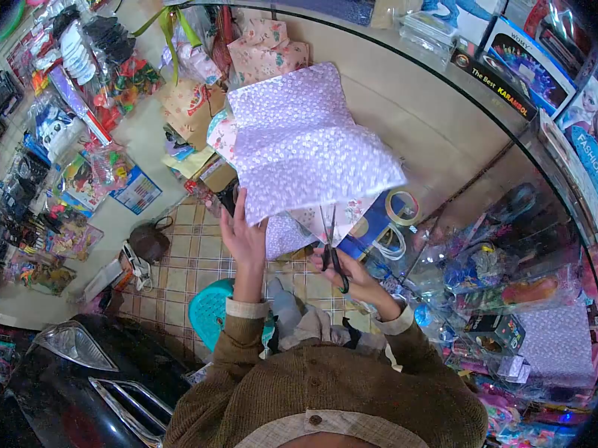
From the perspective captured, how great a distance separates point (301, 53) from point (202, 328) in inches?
41.33

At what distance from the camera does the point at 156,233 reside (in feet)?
4.76

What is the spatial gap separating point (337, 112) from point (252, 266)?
1.525ft

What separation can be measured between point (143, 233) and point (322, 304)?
1.35m

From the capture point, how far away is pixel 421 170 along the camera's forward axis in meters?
0.54

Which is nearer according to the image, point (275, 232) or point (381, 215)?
point (381, 215)

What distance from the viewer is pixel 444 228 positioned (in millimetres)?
552

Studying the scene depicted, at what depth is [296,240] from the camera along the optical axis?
1.17m

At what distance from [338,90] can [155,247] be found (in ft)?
5.09

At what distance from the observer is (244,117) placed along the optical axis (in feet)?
1.98

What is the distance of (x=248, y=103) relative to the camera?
0.57 metres

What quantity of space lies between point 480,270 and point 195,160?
1.22m

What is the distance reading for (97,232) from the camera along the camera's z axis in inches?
41.91

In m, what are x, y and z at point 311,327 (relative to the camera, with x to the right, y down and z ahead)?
(0.027, 0.220, 0.454)

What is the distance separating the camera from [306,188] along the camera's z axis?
41.2cm

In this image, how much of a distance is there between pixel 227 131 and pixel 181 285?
122.2cm

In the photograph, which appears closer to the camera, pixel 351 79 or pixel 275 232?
pixel 351 79

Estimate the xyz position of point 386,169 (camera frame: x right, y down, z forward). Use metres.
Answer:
(0.169, -0.104, 0.411)

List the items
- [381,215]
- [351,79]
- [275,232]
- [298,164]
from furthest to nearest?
[275,232]
[381,215]
[351,79]
[298,164]

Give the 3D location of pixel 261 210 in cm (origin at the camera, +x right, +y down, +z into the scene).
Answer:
(-6.7, -2.3, 40.2)

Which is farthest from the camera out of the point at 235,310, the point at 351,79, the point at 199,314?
the point at 199,314

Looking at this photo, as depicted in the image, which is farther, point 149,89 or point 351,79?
point 149,89

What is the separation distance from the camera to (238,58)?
19.60 inches
